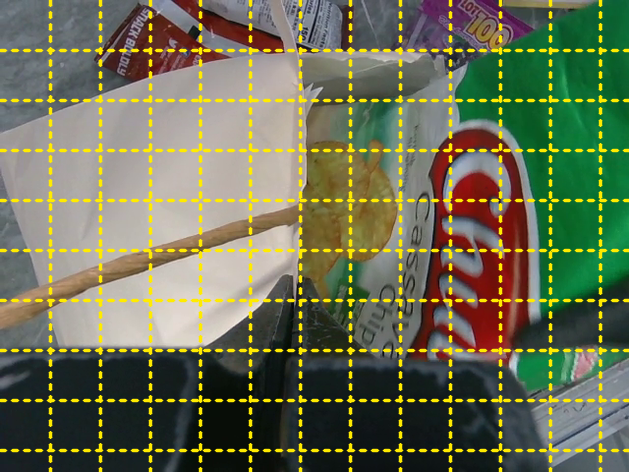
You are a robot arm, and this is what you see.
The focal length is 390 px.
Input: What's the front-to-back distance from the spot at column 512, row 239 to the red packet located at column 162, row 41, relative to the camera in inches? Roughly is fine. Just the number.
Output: 9
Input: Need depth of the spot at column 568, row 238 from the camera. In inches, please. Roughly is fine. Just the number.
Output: 5
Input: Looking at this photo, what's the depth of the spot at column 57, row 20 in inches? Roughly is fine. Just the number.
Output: 14
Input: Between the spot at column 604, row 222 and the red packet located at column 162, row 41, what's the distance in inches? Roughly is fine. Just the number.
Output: 15
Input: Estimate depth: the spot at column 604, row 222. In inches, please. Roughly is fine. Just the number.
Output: 4
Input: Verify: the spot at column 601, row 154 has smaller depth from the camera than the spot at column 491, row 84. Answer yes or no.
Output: Yes.
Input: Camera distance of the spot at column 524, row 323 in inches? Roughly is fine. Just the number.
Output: 5
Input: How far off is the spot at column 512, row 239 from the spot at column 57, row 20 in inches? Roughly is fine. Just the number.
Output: 18
